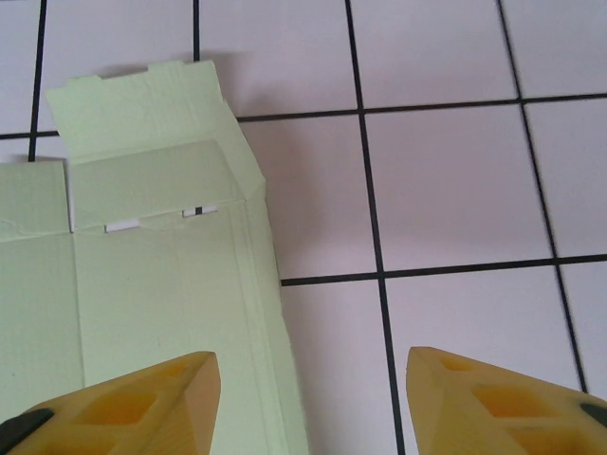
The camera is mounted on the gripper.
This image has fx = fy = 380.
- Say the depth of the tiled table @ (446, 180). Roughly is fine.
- 22 cm
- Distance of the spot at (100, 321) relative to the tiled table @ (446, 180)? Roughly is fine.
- 21 cm
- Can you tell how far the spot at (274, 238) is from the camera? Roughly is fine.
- 21 cm
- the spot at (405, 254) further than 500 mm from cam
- no
